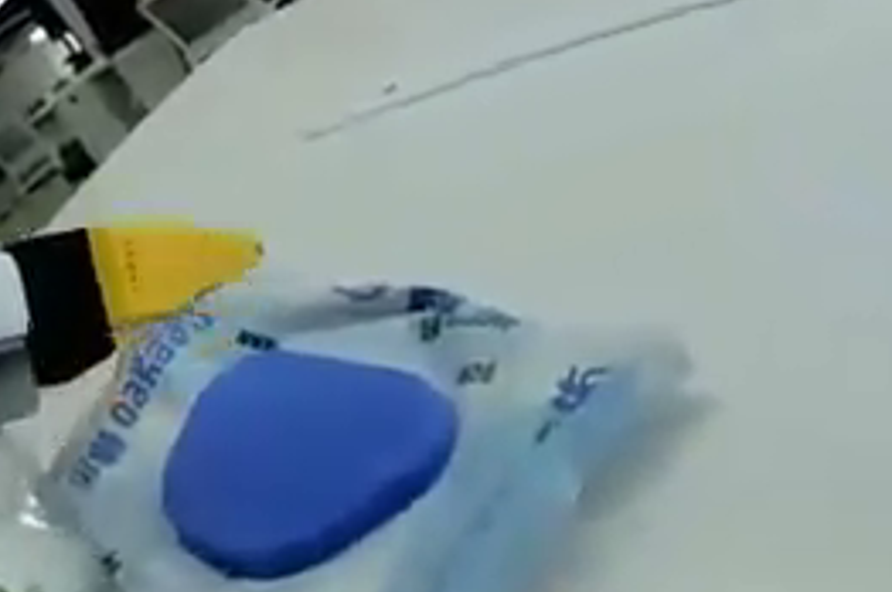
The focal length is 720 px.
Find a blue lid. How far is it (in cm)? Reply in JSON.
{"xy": [301, 454], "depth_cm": 20.2}
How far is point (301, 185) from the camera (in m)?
0.390
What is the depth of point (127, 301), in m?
0.172
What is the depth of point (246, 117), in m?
0.580
